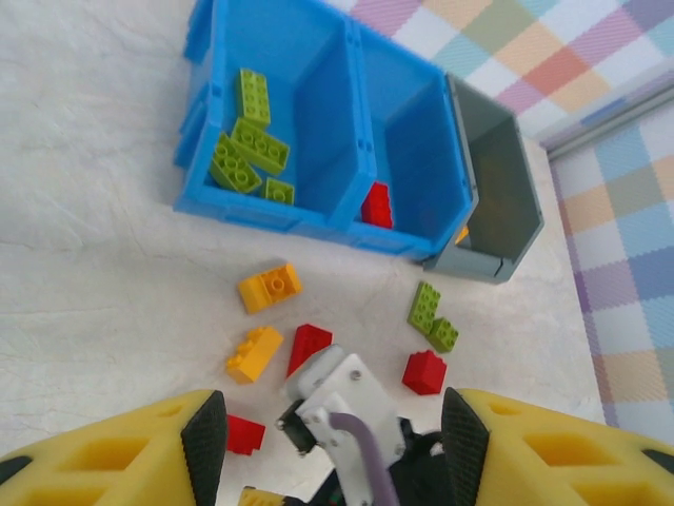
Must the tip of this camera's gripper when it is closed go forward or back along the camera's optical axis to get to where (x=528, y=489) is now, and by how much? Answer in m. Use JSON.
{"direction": "back", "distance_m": 0.037}

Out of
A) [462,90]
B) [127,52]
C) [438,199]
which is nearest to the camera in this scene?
[127,52]

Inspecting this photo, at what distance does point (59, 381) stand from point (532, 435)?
327 millimetres

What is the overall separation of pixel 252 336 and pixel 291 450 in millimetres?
110

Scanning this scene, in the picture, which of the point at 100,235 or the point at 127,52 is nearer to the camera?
the point at 100,235

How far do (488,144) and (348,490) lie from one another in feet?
1.839

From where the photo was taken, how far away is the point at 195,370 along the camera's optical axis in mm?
350

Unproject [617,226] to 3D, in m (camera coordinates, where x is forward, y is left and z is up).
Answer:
(0.837, -0.586, 0.058)

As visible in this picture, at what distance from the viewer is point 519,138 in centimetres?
59.3

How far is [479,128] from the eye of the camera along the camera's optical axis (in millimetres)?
630

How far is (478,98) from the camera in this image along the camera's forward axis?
0.570 m

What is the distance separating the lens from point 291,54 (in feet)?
1.576

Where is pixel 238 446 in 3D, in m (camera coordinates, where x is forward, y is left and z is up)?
(0.323, 0.073, -0.151)

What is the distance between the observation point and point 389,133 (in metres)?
0.589

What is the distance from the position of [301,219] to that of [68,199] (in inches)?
7.72

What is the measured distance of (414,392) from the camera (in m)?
0.480

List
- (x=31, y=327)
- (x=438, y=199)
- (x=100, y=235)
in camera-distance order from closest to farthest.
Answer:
(x=31, y=327) < (x=100, y=235) < (x=438, y=199)

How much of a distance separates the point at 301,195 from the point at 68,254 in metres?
0.229

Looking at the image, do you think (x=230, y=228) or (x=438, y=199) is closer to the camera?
(x=230, y=228)

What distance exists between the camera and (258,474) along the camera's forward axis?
35.2 centimetres

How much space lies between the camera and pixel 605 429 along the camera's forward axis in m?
0.069

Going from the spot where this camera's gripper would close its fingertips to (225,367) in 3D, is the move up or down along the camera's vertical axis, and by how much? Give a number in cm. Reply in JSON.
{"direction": "down", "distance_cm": 6.3}

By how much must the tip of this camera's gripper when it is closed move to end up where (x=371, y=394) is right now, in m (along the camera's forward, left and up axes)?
(0.144, -0.022, -0.045)

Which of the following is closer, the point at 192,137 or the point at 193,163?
the point at 193,163

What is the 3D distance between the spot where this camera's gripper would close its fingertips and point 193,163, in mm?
277

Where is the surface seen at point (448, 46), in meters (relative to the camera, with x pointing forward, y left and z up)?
(0.716, -0.205, 0.362)

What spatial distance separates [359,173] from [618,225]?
28.46 inches
